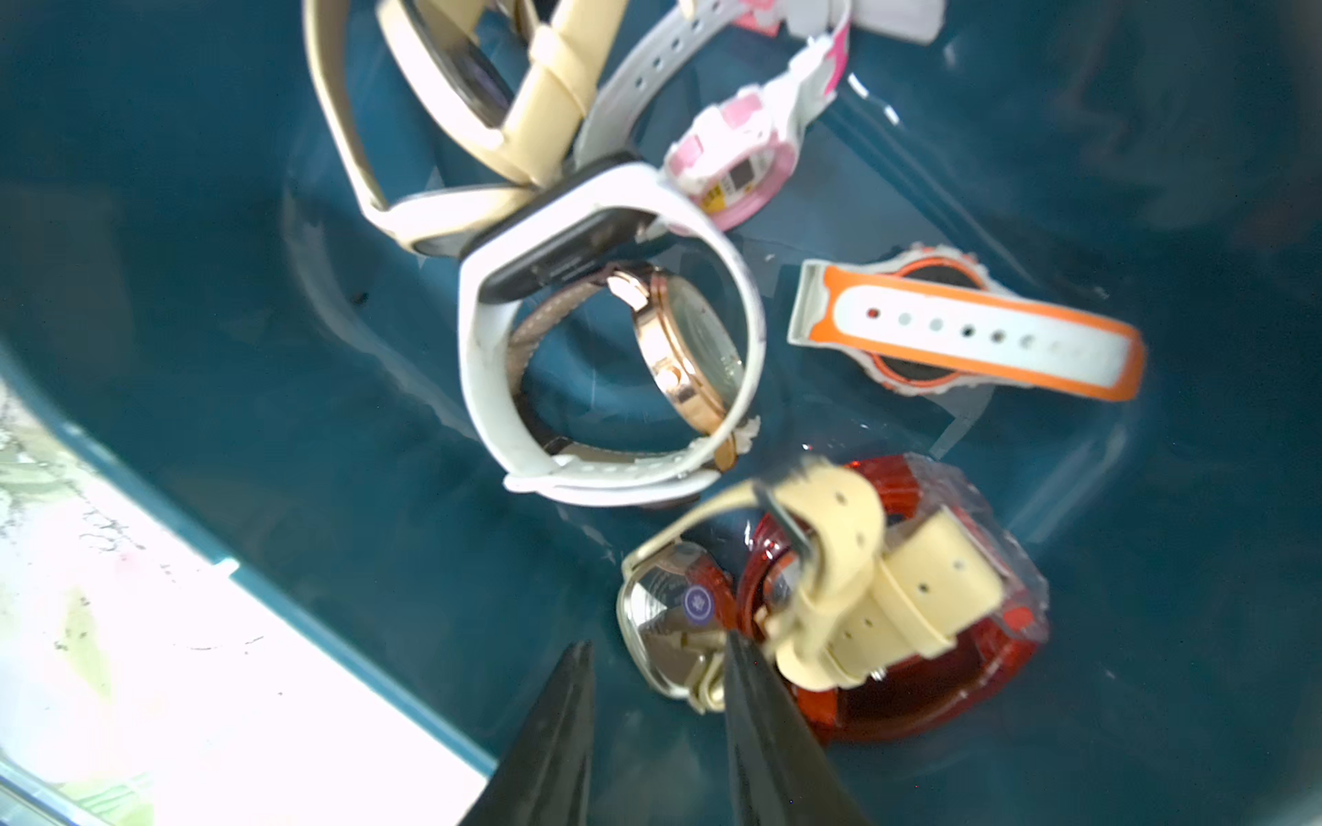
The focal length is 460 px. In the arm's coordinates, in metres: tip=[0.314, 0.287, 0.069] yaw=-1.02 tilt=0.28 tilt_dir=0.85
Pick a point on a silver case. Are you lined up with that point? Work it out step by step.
Silver case: pixel (670, 623)
Spot straight below the gripper: (666, 584)
Gap right in the picture: about 0.001 m
Gap up in the picture: about -0.009 m
Picture right, in the arm's axes = (cos(yaw), sin(yaw)) = (cos(-1.02), sin(-1.02)) = (0.523, -0.852)
Picture up, in the arm's axes = (-sin(yaw), cos(yaw)) = (0.852, 0.523)
Move = gap right * picture right + gap up * picture up = 0.001 * (0.523, -0.852) + (-0.009) * (0.852, 0.523) = (-0.007, -0.006) m
Goal = tip + move = (0.314, 0.287) + (-0.007, -0.006) = (0.307, 0.281) m
Distance to move = sqrt((-0.007)^2 + (-0.006)^2) = 0.009 m
Lined up (within 0.02 m)? 0.009 < 0.02, so yes
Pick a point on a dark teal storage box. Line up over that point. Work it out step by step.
Dark teal storage box: pixel (215, 428)
Spot straight below the gripper: (666, 584)
Gap right in the picture: about -0.097 m
Gap up in the picture: about 0.043 m
Picture right, in the arm's axes = (cos(yaw), sin(yaw)) = (cos(-1.02), sin(-1.02)) = (0.523, -0.852)
Picture up, in the arm's axes = (-sin(yaw), cos(yaw)) = (0.852, 0.523)
Move = gap right * picture right + gap up * picture up = -0.097 * (0.523, -0.852) + 0.043 * (0.852, 0.523) = (-0.014, 0.105) m
Goal = tip + move = (0.314, 0.287) + (-0.014, 0.105) = (0.300, 0.392) m
Distance to move = sqrt((-0.014)^2 + 0.105^2) = 0.106 m
Lined up before the move (within 0.02 m)? 0.106 >= 0.02, so no
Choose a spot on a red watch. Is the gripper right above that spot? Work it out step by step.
Red watch: pixel (931, 686)
Spot straight below the gripper: (666, 584)
Gap right in the picture: about 0.071 m
Gap up in the picture: about -0.024 m
Picture right, in the arm's axes = (cos(yaw), sin(yaw)) = (cos(-1.02), sin(-1.02)) = (0.523, -0.852)
Picture up, in the arm's axes = (-sin(yaw), cos(yaw)) = (0.852, 0.523)
Move = gap right * picture right + gap up * picture up = 0.071 * (0.523, -0.852) + (-0.024) * (0.852, 0.523) = (0.017, -0.073) m
Goal = tip + move = (0.314, 0.287) + (0.017, -0.073) = (0.331, 0.214) m
Distance to move = sqrt(0.017^2 + (-0.073)^2) = 0.075 m
Lined up (within 0.02 m)? 0.075 >= 0.02, so no
